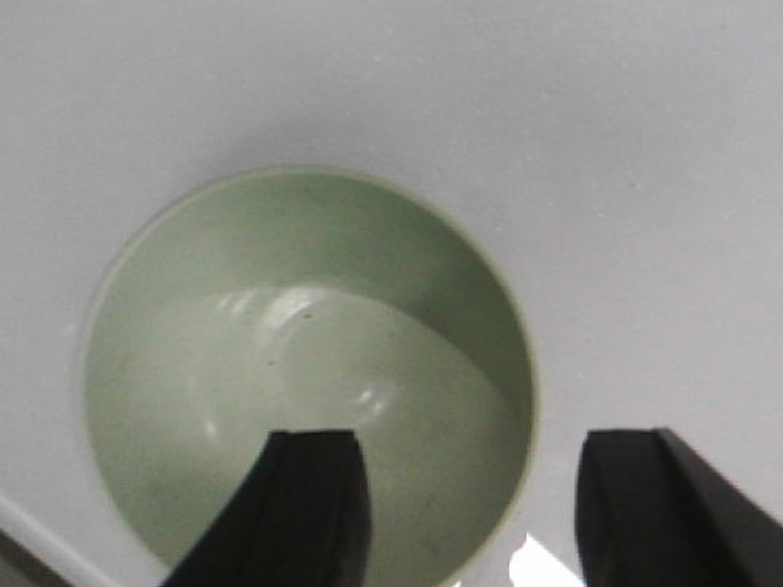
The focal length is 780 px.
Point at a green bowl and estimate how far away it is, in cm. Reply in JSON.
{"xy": [296, 298], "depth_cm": 27.7}
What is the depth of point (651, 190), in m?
0.273
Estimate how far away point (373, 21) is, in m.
0.274
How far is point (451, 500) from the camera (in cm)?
24.2
